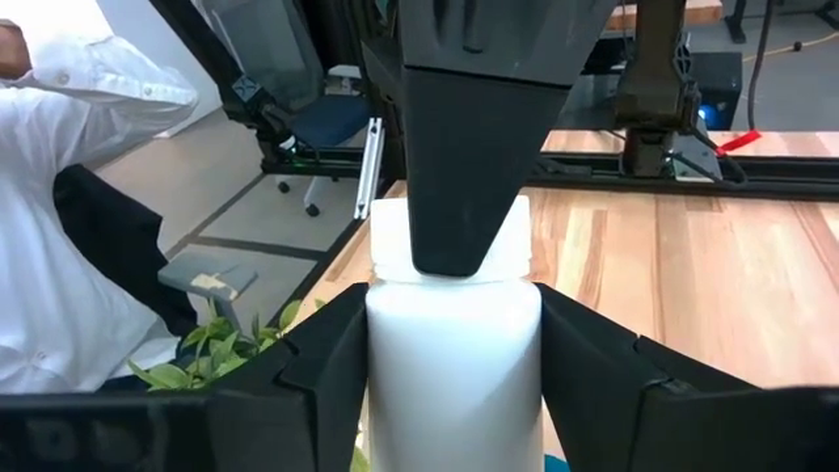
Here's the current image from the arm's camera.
**Question:** how far to the white pill bottle from the fingertips
In m, please.
**Answer:** 0.028m.

